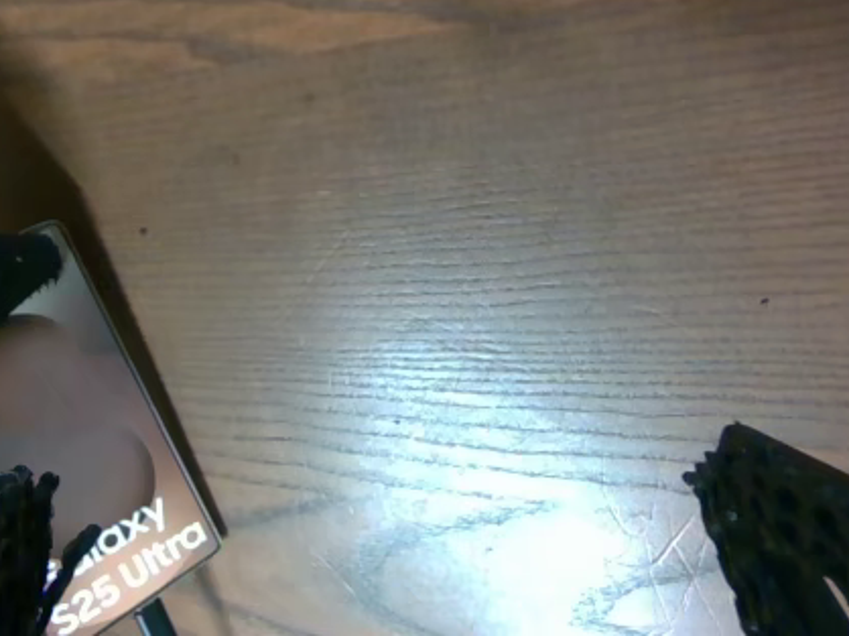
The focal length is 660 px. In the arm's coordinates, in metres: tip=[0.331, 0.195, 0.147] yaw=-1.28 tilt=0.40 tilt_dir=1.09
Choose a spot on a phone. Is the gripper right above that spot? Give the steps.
Phone: at (37, 403)
Where the gripper would land: (479, 302)
Error right in the picture ≈ -0.174 m
Error up in the picture ≈ -0.048 m
Picture right, in the arm's axes = (cos(yaw), sin(yaw)) = (cos(-1.28), sin(-1.28)) = (0.287, -0.958)
Picture up, in the arm's axes = (-sin(yaw), cos(yaw)) = (0.958, 0.287)
Move = error right × picture right + error up × picture up = -0.174 × (0.287, -0.958) + (-0.048) × (0.958, 0.287) = (-0.096, 0.153) m
Goal = tip + move = (0.331, 0.195) + (-0.096, 0.153) = (0.235, 0.348) m
Distance to move = √((-0.096)² + 0.153²) = 0.181 m
Lined up (within 0.02 m)? 0.181 ≥ 0.02, so no
